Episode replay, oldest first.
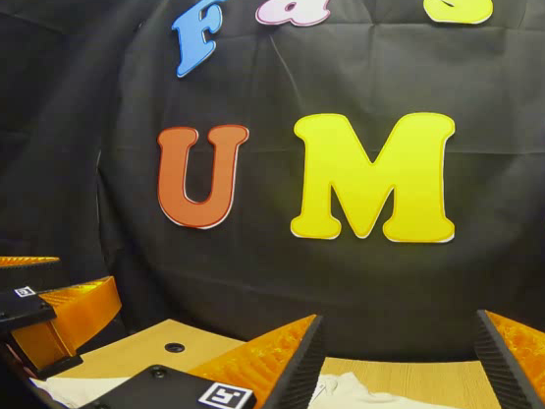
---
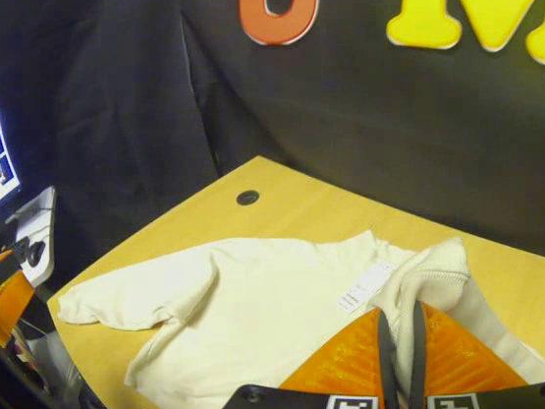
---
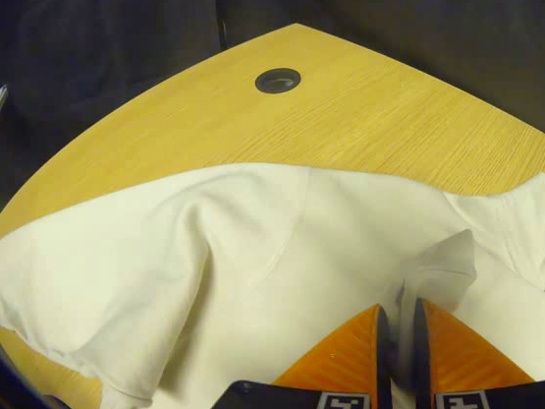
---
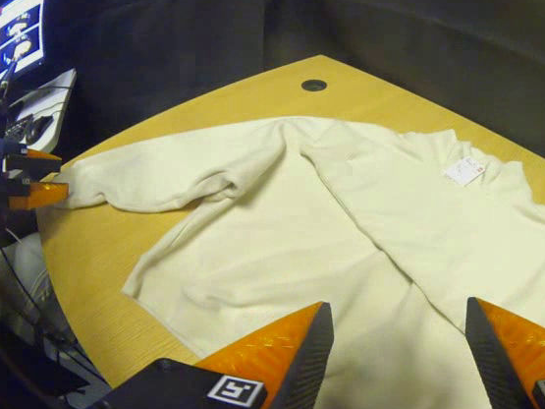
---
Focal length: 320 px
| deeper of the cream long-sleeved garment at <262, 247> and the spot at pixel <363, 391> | The cream long-sleeved garment at <262, 247>. |
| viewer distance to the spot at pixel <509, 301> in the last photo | 9 inches. |
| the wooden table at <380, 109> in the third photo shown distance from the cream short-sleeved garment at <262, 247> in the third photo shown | 8 inches. |
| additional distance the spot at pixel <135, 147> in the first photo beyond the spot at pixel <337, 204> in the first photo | 10 inches. |
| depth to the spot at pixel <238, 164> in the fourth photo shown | 16 inches. |
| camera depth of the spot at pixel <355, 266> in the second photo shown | 19 inches. |
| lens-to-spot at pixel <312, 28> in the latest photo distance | 28 inches. |
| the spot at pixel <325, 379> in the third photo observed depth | 3 inches. |
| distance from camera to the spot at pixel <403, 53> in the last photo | 21 inches. |
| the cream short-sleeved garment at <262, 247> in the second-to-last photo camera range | 8 inches. |
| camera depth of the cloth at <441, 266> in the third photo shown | 6 inches. |
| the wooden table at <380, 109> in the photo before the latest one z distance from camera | 12 inches. |
